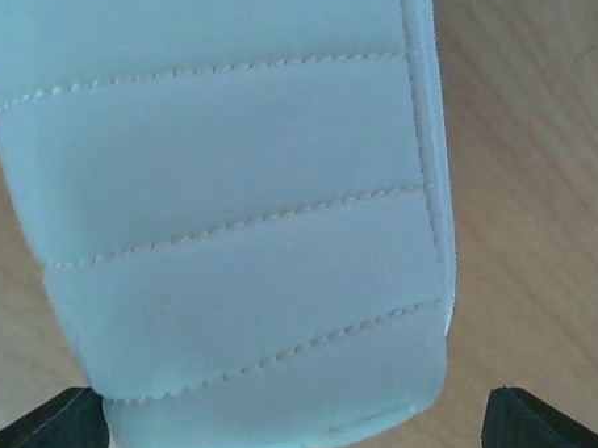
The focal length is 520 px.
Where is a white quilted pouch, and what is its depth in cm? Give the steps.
Position in the image: (218, 205)
Endpoints: (12, 196), (447, 156)
Span in the image = √((447 - 12)² + (196 - 156)²) = 437 px
Actual span ≈ 7.5 cm
Depth = focal length · actual span / span in the image = 520 · 7.5 / 437 = 8.9 cm
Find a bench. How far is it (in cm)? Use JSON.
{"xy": [586, 179], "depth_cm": 15.0}
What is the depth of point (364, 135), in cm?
8.8
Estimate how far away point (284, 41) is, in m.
0.08
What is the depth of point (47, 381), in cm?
13.3
